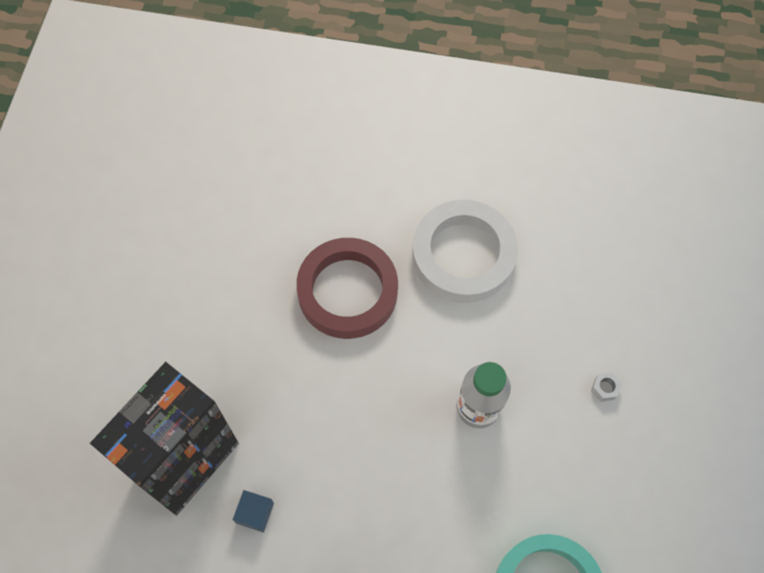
[request] Is it the box at [168, 438] or pixel [420, 294] that's closer to the camera? Use a full sentence.
[reply] Comparing the box at [168, 438] and pixel [420, 294], the smaller distance from the camera belongs to the box at [168, 438].
[request] Is pixel [695, 114] nearer to the point the photo was taken from than pixel [260, 507]?
[reply] No
[request] How far is the bottle at [483, 395] from me, looking through this camera? Use a full sentence.
[reply] The z-distance from the camera to the bottle at [483, 395] is 84.6 cm.
[request] Depth of the block at [253, 511] from the viewer? Use a full sentence.
[reply] The block at [253, 511] lies at roughly 86.3 cm from the camera.
[request] What is the distance between the camera and pixel [466, 95]? Use a full sentence.
[reply] Relative to the camera, pixel [466, 95] sits at a depth of 108.4 cm.
